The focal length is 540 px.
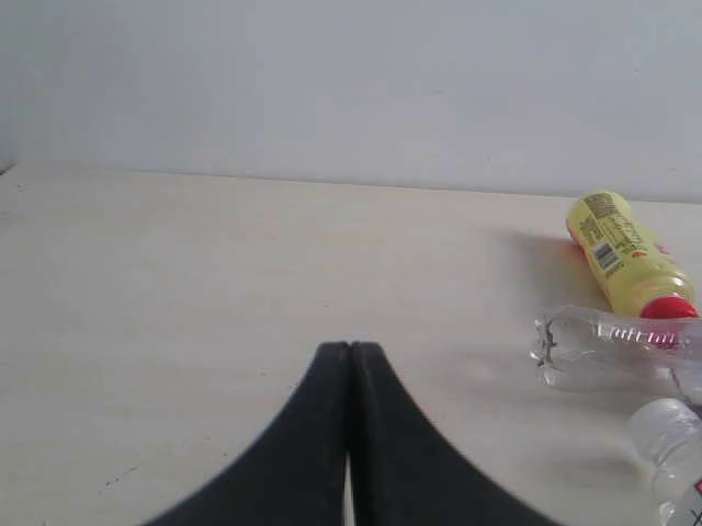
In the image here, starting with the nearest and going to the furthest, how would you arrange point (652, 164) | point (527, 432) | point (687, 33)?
point (527, 432), point (687, 33), point (652, 164)

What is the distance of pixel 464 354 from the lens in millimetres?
425

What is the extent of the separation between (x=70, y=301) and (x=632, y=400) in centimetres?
44.1

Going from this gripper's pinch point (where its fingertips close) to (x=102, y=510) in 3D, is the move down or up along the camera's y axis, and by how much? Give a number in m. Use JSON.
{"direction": "down", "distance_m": 0.116}

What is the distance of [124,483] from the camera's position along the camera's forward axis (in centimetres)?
31.1

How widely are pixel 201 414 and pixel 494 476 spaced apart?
18.9 centimetres

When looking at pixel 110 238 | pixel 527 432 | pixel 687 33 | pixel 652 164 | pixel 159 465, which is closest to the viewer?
pixel 159 465

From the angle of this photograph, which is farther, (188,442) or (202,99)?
(202,99)

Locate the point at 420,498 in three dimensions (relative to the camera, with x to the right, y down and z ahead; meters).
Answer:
(0.008, 0.030, 0.063)

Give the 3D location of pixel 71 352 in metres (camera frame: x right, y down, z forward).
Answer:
(-0.202, 0.083, 0.398)

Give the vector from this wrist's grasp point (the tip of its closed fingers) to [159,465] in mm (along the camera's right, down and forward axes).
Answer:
(-114, 102, 202)

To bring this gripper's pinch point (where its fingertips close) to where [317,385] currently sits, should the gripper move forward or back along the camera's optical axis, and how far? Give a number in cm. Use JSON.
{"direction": "back", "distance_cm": 2.5}

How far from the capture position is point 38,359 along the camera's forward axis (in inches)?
15.31

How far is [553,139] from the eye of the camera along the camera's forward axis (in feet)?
2.234

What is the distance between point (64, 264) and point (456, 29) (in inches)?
18.52

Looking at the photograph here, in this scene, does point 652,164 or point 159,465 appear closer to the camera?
point 159,465

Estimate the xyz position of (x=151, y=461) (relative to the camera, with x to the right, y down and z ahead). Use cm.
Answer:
(-11.7, 13.3, 32.4)

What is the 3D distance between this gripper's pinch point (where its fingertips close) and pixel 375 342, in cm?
31.0

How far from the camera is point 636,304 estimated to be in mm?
449

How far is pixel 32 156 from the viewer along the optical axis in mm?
673

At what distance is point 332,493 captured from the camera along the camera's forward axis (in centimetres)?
6.5

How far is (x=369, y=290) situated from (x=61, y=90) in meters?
0.434

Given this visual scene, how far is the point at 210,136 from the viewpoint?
2.177 ft

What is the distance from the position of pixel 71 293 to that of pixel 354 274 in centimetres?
24.5

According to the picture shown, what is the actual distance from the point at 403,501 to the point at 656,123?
737 millimetres

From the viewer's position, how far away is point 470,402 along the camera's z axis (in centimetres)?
38.0

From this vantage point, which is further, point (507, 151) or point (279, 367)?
point (507, 151)
